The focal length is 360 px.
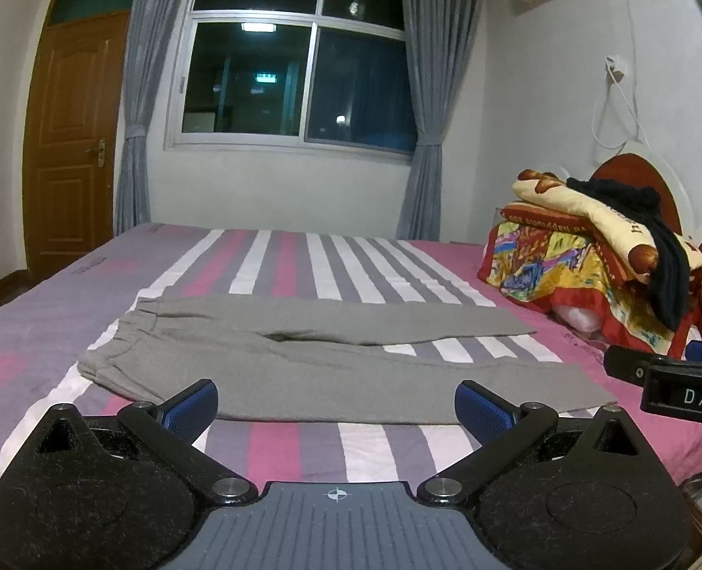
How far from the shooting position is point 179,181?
1.842 metres

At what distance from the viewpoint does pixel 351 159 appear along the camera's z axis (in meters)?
2.089

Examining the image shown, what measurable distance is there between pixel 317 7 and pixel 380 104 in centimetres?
78.8

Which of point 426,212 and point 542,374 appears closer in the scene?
point 542,374

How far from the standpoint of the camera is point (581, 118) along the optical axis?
4.360 feet

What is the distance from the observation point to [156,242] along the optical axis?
109.8 centimetres

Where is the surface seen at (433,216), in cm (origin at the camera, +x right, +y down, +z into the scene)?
(52.2, -43.4, 222.9)

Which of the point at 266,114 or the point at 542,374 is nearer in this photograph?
the point at 542,374

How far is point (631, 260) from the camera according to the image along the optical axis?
64.0 centimetres

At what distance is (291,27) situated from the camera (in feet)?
5.863

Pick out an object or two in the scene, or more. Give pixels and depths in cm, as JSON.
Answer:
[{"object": "striped bedsheet", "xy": [290, 261], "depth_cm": 105.8}]

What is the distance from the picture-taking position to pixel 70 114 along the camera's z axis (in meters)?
1.449

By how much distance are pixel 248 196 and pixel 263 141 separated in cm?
33.5

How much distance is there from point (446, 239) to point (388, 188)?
531 millimetres

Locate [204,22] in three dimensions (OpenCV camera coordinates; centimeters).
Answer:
(-85.6, -158.7, 161.5)

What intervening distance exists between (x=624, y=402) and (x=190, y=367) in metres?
0.729

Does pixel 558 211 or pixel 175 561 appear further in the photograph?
pixel 558 211

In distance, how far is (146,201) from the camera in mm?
1742
